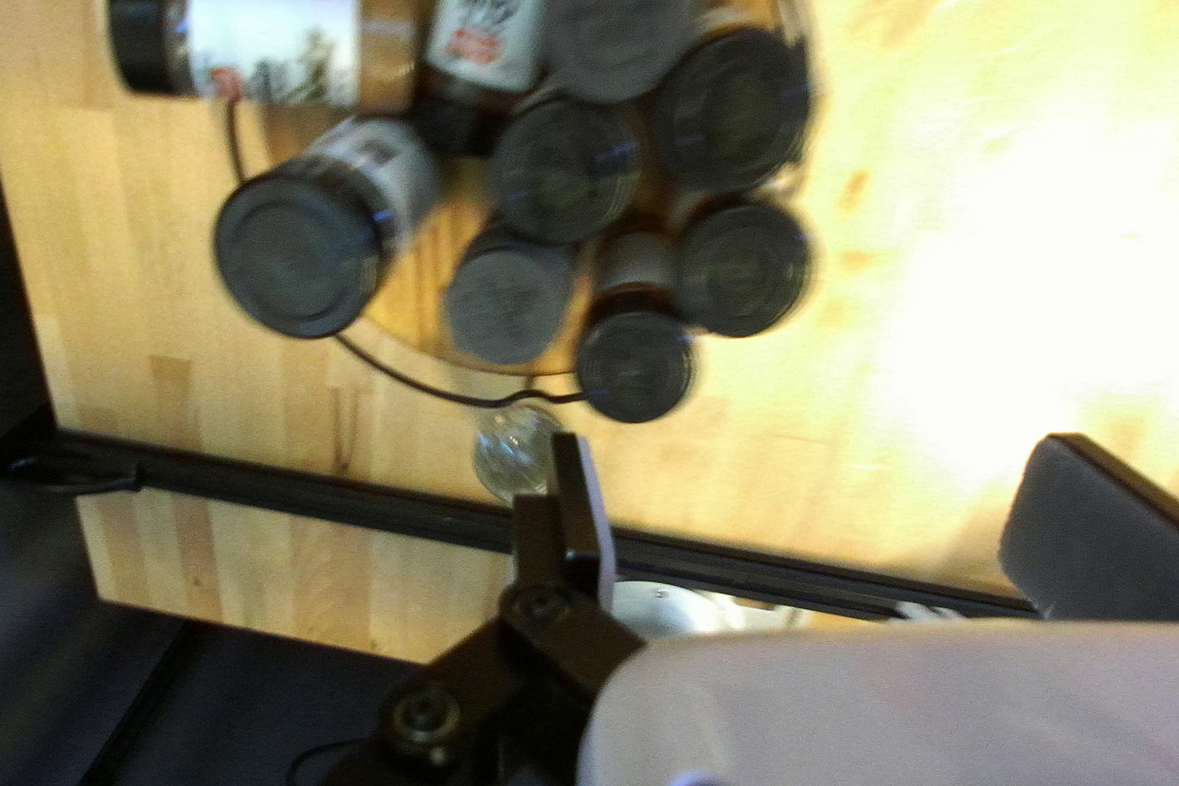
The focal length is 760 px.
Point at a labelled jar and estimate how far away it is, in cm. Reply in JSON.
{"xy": [564, 164], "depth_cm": 23.0}
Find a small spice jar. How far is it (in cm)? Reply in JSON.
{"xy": [511, 287], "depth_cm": 25.1}
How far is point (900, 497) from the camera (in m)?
0.419
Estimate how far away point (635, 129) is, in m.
0.231
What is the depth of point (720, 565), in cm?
45.2
